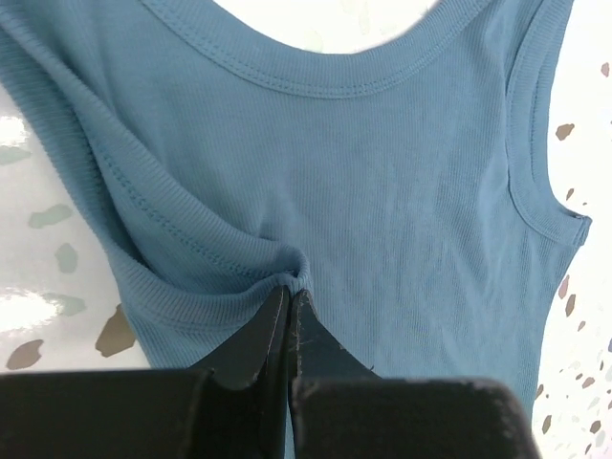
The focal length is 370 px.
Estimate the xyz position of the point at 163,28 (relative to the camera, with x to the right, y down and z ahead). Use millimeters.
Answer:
(-54, -74, 134)

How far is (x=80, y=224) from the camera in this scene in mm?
138

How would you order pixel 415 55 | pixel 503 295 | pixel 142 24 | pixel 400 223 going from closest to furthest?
1. pixel 142 24
2. pixel 415 55
3. pixel 400 223
4. pixel 503 295

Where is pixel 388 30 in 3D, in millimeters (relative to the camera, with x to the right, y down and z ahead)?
(36, -95, 173)

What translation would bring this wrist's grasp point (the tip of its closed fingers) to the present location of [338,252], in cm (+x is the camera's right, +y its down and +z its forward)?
(2.2, -1.4, 4.4)

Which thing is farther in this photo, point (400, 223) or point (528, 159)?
point (528, 159)

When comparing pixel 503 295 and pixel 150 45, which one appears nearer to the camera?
pixel 150 45

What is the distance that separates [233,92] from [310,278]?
9.1 cm

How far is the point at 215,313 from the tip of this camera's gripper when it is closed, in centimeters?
3.4

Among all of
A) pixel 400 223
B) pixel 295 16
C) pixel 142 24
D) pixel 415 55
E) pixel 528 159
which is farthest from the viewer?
pixel 528 159

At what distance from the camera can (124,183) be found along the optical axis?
135mm

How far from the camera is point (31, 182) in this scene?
128mm

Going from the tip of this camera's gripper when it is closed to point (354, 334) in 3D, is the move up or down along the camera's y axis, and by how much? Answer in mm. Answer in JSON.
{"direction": "down", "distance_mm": 32}

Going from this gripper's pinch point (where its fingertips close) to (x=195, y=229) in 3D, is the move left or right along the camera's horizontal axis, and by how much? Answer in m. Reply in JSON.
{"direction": "left", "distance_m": 0.038}

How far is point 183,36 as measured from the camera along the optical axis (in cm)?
13.6

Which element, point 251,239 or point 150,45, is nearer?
point 150,45

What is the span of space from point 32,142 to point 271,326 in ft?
0.34

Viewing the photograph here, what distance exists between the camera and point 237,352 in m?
0.08

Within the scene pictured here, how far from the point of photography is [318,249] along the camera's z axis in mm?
185

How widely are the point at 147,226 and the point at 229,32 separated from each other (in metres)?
0.08

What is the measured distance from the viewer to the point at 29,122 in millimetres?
122

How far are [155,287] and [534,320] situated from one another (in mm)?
272

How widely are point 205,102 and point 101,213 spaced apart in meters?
0.06

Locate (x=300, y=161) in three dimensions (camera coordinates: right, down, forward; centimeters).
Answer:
(-0.5, -3.3, 17.0)

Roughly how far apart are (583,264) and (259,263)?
279mm

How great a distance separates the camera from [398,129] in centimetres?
18.9

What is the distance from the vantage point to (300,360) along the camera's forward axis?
7.7cm
